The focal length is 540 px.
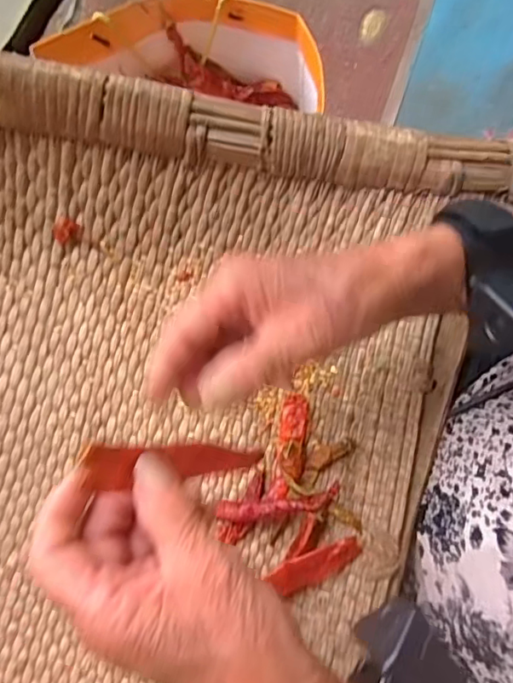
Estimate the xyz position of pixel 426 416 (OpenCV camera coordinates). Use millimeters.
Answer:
(111, 49, 355)

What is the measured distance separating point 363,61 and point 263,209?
0.616m

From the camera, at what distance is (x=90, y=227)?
1.279ft

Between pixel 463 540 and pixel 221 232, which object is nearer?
pixel 463 540

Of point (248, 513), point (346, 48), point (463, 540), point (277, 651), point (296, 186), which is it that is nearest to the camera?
point (277, 651)

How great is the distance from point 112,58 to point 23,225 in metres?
0.261

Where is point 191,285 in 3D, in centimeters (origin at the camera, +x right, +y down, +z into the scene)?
(-4.7, -4.0, 39.2)

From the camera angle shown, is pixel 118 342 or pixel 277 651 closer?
pixel 277 651

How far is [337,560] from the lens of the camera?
0.323m

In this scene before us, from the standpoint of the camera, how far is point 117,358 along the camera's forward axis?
38.6 cm

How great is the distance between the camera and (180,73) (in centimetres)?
61.4

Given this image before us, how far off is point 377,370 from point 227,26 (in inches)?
16.11

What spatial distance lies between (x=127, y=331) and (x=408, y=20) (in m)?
0.765

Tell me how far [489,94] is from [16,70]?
73.2cm

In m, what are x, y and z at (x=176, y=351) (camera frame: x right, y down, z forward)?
(-0.039, 0.005, 0.263)

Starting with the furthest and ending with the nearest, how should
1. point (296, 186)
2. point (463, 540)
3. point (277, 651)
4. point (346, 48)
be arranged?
point (346, 48) > point (296, 186) > point (463, 540) > point (277, 651)

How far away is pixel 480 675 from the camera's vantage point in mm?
297

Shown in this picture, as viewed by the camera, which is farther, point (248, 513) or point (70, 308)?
point (70, 308)

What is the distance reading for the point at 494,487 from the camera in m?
0.292

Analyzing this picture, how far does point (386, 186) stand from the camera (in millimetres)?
368

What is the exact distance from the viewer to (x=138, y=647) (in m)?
0.199

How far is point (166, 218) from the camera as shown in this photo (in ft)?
1.264

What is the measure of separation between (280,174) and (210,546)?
0.819 ft
